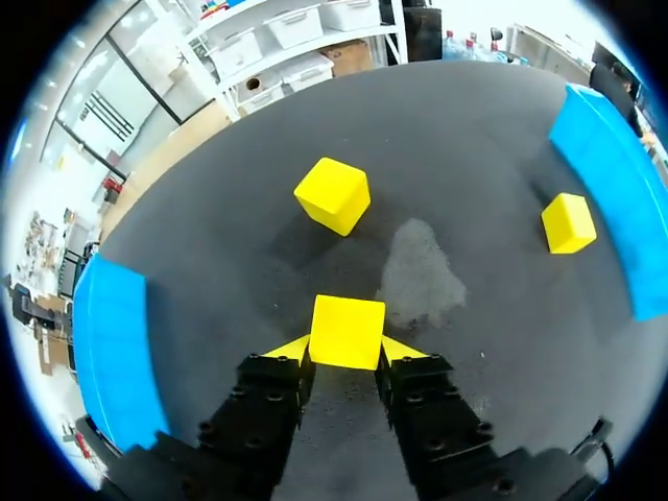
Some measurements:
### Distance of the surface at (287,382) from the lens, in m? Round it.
0.07

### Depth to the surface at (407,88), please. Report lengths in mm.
178

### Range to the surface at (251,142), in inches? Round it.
7

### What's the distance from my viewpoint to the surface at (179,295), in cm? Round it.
15

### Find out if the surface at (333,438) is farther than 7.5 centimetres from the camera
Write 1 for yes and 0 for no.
1

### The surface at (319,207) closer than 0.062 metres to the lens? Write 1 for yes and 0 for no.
0

